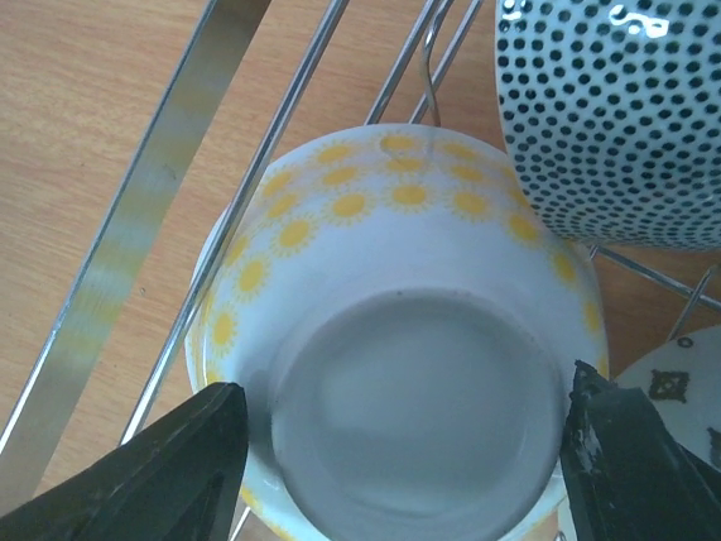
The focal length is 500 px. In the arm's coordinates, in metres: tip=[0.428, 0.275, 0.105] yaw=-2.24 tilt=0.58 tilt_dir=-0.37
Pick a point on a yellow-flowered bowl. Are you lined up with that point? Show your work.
Yellow-flowered bowl: pixel (394, 307)
Going straight down, the gripper lands at: (403, 410)
Gap right in the image ≈ 0.001 m
Gap up in the image ≈ 0.020 m
Image right, in the arm's axes = (cos(yaw), sin(yaw)) = (cos(-2.24), sin(-2.24)) = (-0.620, -0.784)
Image up, in the arm's axes = (-sin(yaw), cos(yaw)) = (0.784, -0.620)
Move = gap right × image right + gap up × image up = 0.001 × (-0.620, -0.784) + 0.020 × (0.784, -0.620) = (0.015, -0.013) m
Target = tip + move = (0.428, 0.275) + (0.015, -0.013) = (0.443, 0.262) m
Distance to move = √(0.015² + (-0.013)²) = 0.01985 m
Lined up (within 0.02 m)? 0.01985 < 0.02, so yes
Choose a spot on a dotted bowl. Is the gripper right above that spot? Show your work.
Dotted bowl: pixel (652, 53)
Going straight down, the gripper lands at: (403, 410)
Gap right in the image ≈ 0.043 m
Gap up in the image ≈ 0.060 m
Image right, in the arm's axes = (cos(yaw), sin(yaw)) = (cos(-2.24), sin(-2.24)) = (-0.620, -0.784)
Image up, in the arm's axes = (-sin(yaw), cos(yaw)) = (0.784, -0.620)
Move = gap right × image right + gap up × image up = 0.043 × (-0.620, -0.784) + 0.060 × (0.784, -0.620) = (0.020, -0.071) m
Target = tip + move = (0.428, 0.275) + (0.020, -0.071) = (0.448, 0.204) m
Distance to move = √(0.020² + (-0.071)²) = 0.074 m
Lined up (within 0.02 m)? 0.074 ≥ 0.02, so no
